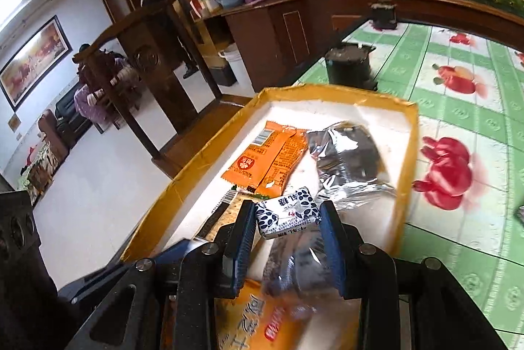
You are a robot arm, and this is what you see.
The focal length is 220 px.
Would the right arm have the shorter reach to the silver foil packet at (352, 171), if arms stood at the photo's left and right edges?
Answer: Yes
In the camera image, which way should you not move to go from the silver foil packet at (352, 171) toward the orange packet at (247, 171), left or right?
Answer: Right
